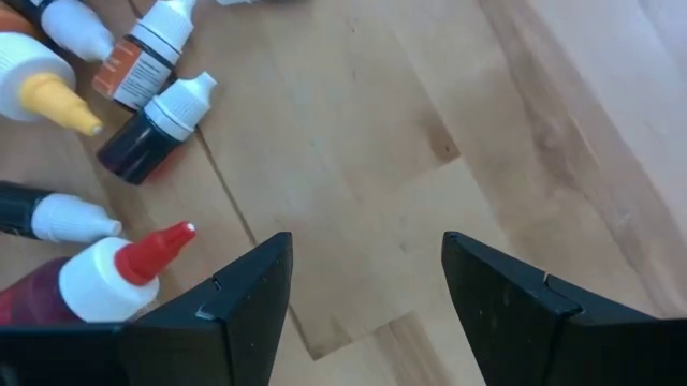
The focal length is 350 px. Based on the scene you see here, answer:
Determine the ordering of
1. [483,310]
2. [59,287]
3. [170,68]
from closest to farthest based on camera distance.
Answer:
1. [483,310]
2. [59,287]
3. [170,68]

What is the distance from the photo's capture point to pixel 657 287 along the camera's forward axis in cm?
13.2

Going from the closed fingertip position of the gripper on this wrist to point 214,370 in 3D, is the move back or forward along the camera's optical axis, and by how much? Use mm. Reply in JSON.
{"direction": "back", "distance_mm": 55}

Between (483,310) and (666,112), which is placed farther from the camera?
(666,112)

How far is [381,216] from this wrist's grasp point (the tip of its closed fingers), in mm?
28

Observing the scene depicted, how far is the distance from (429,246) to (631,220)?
0.256ft

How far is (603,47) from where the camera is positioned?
0.442 ft

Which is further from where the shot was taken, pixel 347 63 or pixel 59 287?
pixel 347 63

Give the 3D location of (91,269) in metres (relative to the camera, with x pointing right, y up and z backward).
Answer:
(-0.080, -0.025, -0.110)

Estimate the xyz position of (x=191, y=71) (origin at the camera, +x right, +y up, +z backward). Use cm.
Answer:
(-6.1, 4.9, -13.9)

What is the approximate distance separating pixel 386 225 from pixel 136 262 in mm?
88

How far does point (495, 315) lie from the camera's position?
0.08m

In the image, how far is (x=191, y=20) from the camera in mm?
139

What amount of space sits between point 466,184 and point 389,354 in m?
0.07

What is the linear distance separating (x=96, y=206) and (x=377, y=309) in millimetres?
114

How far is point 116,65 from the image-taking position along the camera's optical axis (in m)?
0.12

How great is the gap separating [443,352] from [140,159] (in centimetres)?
13.4

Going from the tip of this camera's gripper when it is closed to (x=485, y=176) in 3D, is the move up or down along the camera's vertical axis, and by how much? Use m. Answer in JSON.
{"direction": "up", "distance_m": 0.025}

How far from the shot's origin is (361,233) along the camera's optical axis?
0.14 metres

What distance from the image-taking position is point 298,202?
0.14 metres

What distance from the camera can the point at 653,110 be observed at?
0.13 metres

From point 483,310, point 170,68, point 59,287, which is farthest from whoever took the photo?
point 170,68

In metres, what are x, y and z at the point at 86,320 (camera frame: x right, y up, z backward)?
(-0.081, -0.040, -0.109)

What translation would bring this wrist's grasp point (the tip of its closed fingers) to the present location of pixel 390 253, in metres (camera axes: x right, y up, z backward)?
(0.008, -0.005, -0.026)

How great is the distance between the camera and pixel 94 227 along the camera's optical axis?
12.6cm

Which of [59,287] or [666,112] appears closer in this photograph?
[59,287]

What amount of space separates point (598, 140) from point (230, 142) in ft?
0.47
